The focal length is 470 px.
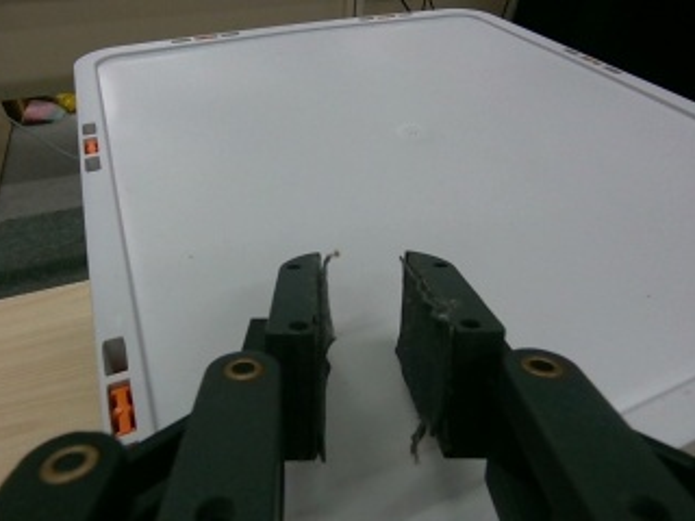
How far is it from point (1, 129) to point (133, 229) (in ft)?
6.029

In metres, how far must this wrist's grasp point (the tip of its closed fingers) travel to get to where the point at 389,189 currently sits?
0.056

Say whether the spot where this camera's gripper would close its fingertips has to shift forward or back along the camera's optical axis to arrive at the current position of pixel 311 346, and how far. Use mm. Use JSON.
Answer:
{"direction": "back", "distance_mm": 42}

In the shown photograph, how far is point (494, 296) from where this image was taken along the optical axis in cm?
12.6

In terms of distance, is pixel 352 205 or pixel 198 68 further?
pixel 198 68

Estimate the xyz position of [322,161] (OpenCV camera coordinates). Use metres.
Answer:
(-0.009, -0.036, 0.170)

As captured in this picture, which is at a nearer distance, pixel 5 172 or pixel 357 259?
pixel 357 259

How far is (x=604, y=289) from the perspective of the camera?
0.420 feet

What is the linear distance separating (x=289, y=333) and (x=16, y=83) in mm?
1479

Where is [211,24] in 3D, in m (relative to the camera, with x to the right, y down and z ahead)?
(-0.368, -0.638, 1.254)

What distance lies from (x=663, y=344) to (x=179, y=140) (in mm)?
165

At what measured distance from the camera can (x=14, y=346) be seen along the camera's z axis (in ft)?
0.972

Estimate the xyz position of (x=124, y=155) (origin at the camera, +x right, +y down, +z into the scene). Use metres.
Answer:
(-0.081, -0.038, 0.166)

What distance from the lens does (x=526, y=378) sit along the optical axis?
66 mm

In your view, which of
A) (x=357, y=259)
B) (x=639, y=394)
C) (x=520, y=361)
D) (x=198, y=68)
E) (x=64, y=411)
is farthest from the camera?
(x=64, y=411)

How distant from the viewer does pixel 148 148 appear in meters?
0.170

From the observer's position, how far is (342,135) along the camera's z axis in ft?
0.604

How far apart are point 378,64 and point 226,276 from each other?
0.157 meters

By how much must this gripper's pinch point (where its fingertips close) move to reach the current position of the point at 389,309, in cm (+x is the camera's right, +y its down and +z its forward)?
(0.7, 0.5, 0.8)

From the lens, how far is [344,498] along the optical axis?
2.98 inches

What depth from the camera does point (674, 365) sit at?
0.110 m

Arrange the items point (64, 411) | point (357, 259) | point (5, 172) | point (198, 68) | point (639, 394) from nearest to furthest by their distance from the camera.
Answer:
point (639, 394) < point (357, 259) < point (198, 68) < point (64, 411) < point (5, 172)

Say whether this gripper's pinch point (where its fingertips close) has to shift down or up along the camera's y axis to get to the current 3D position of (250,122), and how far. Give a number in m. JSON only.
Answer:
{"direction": "up", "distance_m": 0.063}

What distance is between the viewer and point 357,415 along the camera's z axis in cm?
9.6

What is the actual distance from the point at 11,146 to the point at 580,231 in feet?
6.383

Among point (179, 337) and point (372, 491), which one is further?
point (179, 337)

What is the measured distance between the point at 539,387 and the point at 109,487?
55 mm
